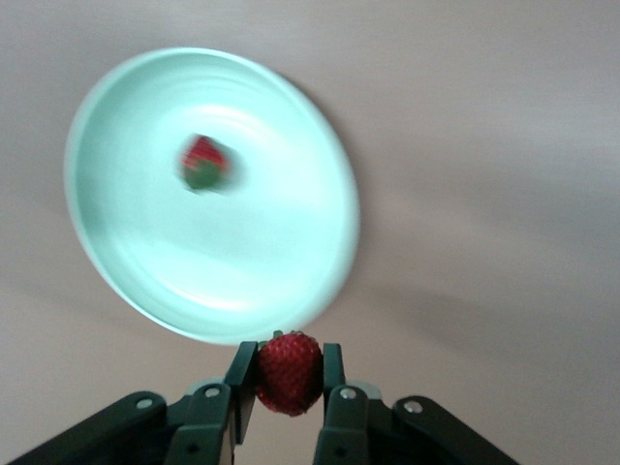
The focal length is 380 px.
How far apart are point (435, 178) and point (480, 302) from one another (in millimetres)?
92

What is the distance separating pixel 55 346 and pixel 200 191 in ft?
0.800

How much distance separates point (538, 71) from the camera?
0.677 ft

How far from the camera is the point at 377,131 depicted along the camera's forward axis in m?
0.233

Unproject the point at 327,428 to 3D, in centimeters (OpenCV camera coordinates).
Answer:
(0.4, 4.8, 9.4)

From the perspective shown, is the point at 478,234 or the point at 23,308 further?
the point at 23,308

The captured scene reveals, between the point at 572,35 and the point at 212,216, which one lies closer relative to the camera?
the point at 572,35

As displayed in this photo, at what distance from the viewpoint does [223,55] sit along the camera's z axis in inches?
8.33

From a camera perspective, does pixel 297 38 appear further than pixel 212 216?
No

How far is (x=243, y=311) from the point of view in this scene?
28.1 cm

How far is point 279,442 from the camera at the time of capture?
1.095 ft

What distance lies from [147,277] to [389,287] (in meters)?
0.182

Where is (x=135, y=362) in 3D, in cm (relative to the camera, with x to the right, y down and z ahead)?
(-16.2, 11.5, 33.9)

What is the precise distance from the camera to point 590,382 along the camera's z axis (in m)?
0.258

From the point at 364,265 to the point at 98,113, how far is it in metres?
0.202

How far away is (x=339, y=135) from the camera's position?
0.778 ft

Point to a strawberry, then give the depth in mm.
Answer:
(288, 371), 141 mm

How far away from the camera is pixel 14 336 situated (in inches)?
14.18

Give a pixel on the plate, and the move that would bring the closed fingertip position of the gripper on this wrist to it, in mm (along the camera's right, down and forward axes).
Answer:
[320,174], offset (15, -101, 73)
